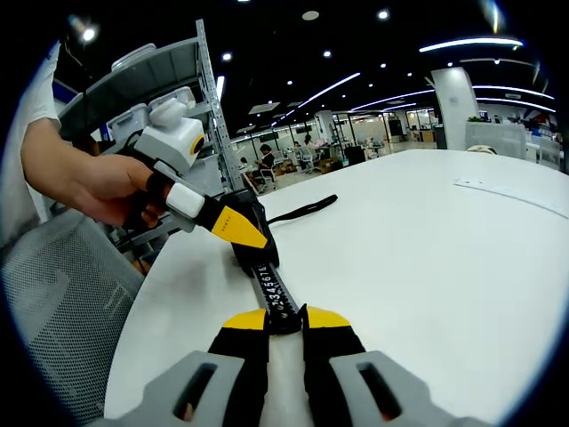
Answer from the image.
Input: Depth-wise, which is further back, point (178,257) or point (427,100)?
Output: point (427,100)
Input: What's the z-distance of point (288,218) from the camera?
Output: ~307mm
Input: Depth of point (415,238) from the viewer?
Output: ~166mm
Input: Looking at this photo, what's the depth of point (235,308)?
Output: ~151mm
